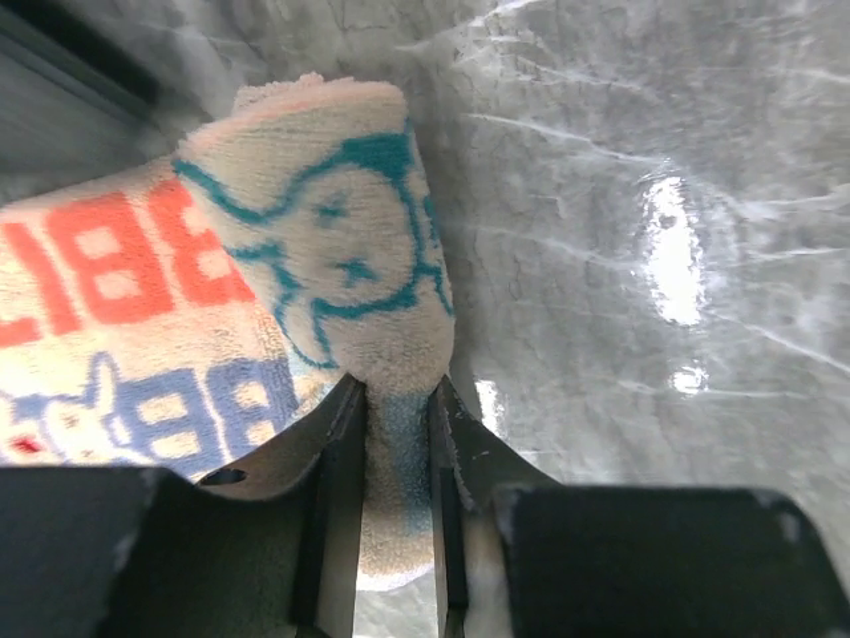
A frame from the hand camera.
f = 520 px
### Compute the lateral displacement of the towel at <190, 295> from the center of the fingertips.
Left 0.070 m.

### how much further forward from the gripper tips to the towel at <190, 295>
~0.032 m.

